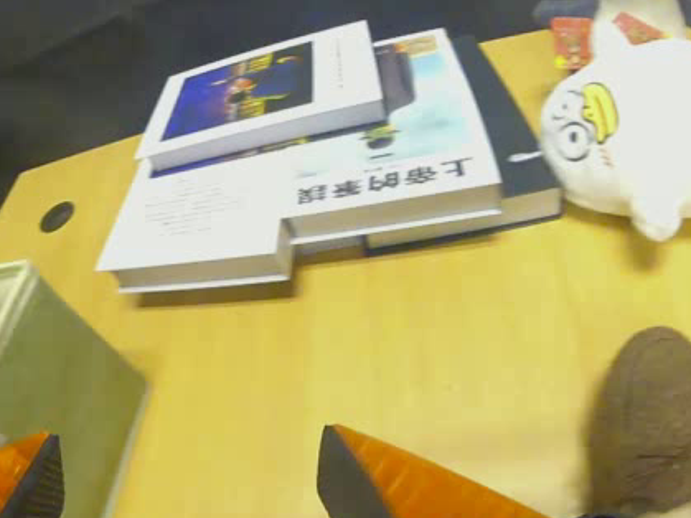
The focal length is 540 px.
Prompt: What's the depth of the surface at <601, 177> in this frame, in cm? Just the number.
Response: 35.5

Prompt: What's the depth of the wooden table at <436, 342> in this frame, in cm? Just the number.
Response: 36.3

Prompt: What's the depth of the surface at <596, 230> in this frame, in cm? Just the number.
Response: 38.6

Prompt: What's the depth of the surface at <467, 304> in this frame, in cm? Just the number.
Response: 37.7

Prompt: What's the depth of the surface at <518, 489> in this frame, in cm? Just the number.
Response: 28.0

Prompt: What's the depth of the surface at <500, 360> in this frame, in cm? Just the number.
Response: 34.1

